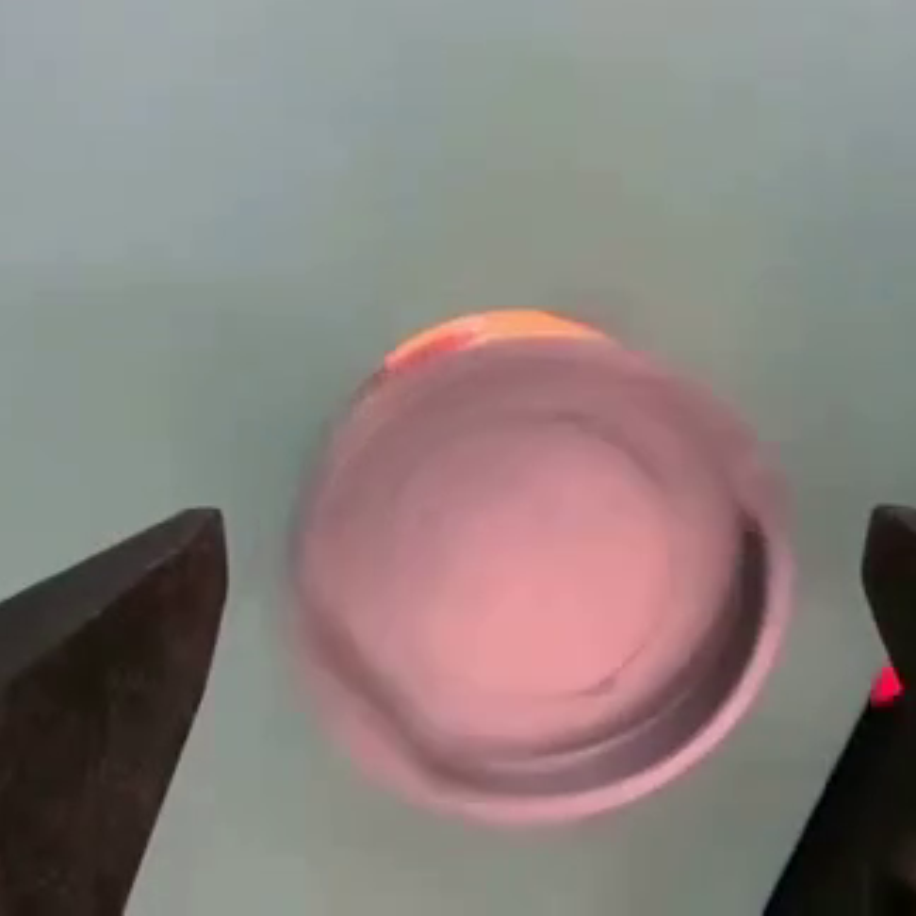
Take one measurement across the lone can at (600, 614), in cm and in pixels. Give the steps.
Real size ≈ 7.0 cm
Edges: (320, 465), (754, 697)
Size in the image = √((754 − 320)² + (697 − 465)²) = 492 px
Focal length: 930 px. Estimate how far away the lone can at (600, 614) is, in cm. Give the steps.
Distance = focal length × real size ÷ size in the image = 930 × 7.0 ÷ 492 = 13.2 cm
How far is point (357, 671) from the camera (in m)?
0.126
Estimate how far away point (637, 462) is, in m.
0.125
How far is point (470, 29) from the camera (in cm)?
12.6
